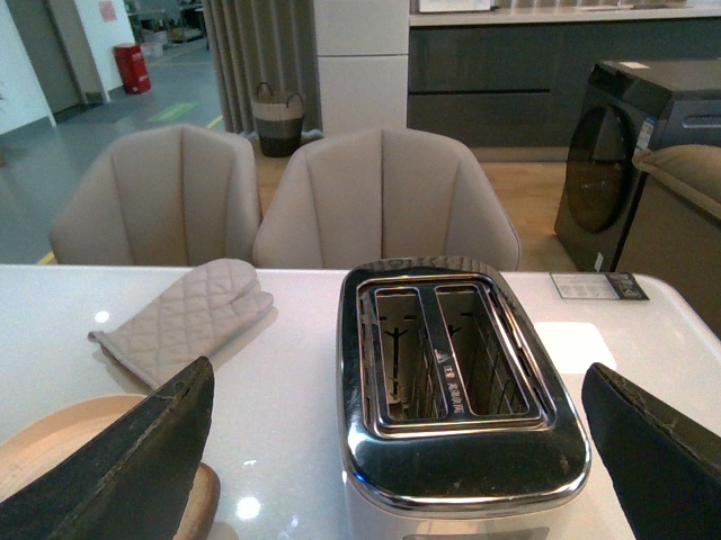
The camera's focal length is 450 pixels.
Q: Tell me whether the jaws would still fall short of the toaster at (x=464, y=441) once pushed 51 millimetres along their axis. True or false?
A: true
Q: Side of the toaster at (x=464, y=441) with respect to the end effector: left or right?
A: right
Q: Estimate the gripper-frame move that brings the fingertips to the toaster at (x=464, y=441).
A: 54 millimetres right, 151 millimetres down, 107 millimetres forward
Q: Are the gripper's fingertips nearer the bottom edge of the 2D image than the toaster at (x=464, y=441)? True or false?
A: false
